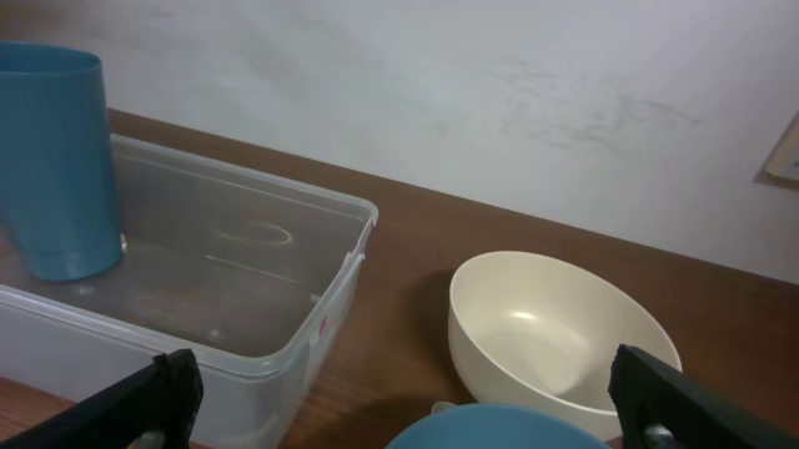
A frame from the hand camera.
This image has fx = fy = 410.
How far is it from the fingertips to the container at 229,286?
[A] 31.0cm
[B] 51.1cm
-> [A]
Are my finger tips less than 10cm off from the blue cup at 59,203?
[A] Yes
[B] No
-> [B]
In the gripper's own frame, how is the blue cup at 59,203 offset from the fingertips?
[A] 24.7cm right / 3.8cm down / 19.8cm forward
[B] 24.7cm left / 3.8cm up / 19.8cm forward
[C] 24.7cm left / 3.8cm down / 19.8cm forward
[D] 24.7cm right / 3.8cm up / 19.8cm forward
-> [C]
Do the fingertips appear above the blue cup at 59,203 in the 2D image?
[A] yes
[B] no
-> [B]
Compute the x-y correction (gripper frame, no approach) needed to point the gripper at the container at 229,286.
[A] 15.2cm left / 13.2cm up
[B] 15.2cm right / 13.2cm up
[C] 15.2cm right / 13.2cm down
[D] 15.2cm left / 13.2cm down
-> [D]
